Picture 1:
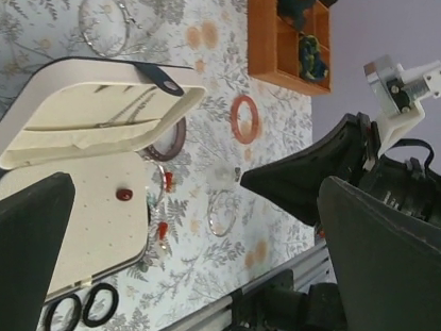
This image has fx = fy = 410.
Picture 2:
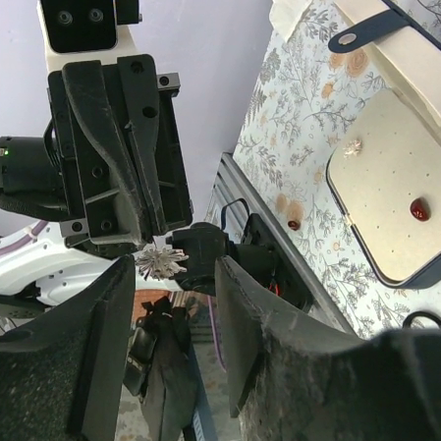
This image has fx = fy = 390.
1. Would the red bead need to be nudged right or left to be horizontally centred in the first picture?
right
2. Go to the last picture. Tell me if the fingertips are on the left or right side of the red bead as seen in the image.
left
